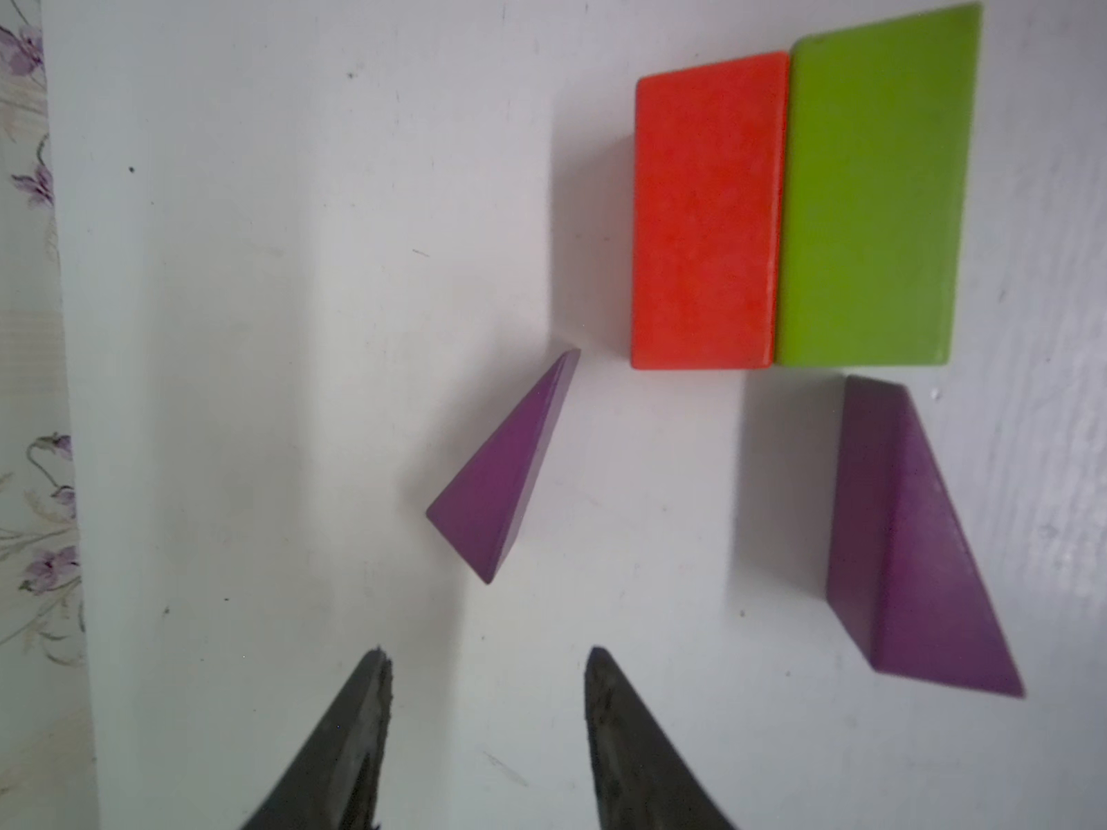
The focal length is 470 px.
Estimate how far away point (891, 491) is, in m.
0.10
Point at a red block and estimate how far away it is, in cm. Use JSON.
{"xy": [705, 207], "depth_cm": 9.9}
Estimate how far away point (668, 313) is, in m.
0.10
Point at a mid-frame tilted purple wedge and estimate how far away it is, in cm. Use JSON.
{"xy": [497, 481], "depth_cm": 12.2}
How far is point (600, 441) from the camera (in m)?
0.14
